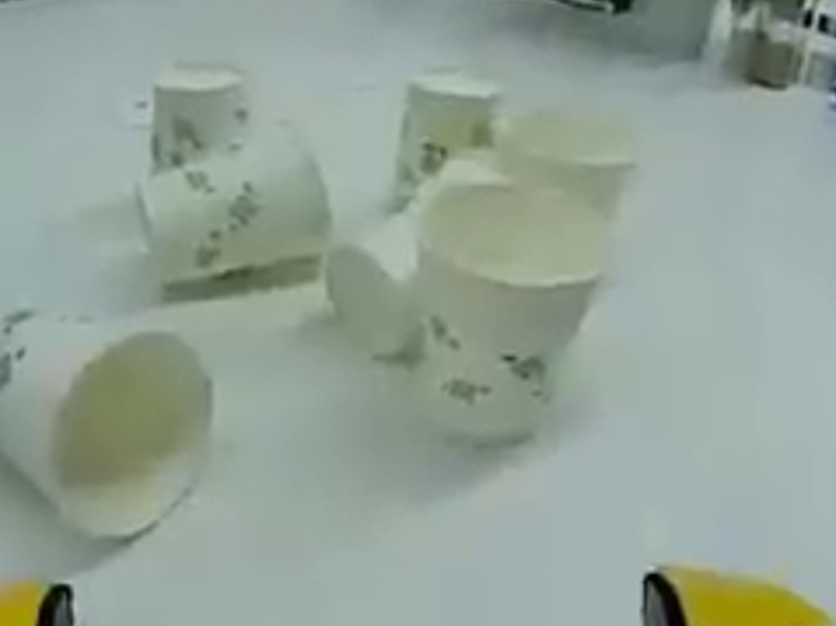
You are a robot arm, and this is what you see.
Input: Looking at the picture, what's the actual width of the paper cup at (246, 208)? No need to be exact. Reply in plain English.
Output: For the paper cup at (246, 208), the width is 57 mm.
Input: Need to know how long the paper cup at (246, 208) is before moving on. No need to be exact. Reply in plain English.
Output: The estimated length of the paper cup at (246, 208) is 87 mm.
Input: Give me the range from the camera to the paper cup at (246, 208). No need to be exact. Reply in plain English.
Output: From the lens, the paper cup at (246, 208) is about 346 mm away.
